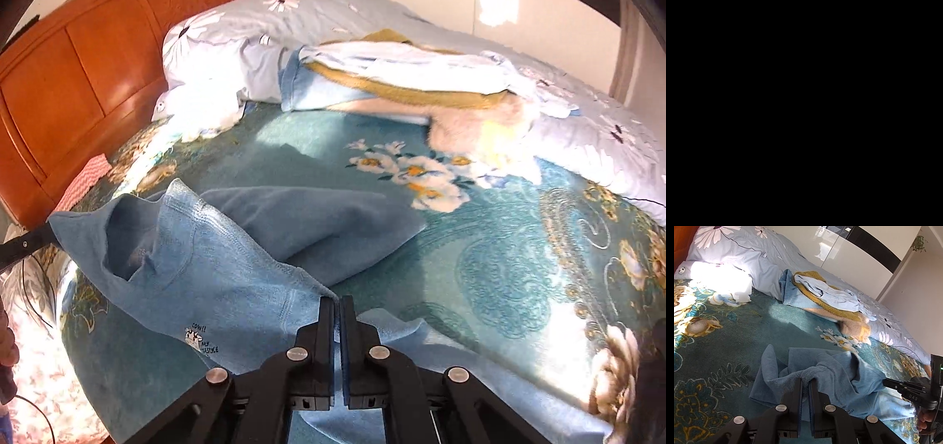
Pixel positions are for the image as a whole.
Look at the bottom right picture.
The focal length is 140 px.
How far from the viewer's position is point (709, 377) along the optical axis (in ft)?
0.663

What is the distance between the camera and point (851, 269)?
1726 millimetres

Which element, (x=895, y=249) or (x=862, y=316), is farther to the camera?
(x=895, y=249)

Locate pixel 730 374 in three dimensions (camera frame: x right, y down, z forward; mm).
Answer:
(-156, 77, 233)

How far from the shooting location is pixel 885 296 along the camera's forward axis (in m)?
3.260

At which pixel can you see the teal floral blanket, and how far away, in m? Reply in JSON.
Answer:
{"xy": [712, 345], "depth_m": 0.259}

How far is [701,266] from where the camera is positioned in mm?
377

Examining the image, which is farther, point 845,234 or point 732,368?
point 845,234

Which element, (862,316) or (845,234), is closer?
(862,316)

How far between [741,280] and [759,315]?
17.8 cm

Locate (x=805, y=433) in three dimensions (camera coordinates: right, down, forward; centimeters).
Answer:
(-0.3, 18.6, 20.8)

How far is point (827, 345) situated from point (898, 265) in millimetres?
2122

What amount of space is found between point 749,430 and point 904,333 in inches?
57.45

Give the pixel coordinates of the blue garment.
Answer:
(823, 380)

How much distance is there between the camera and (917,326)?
6.852 feet

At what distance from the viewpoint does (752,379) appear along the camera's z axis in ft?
0.818

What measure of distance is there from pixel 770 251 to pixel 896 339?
3.165 feet

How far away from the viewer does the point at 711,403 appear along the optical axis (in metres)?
0.169

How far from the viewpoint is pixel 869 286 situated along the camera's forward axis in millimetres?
1879
